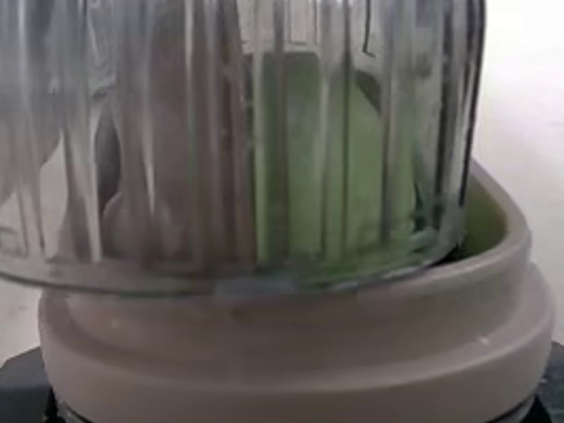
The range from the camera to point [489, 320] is 6.2cm.
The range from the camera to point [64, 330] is 6.2cm.
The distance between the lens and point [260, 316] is 5.7cm.
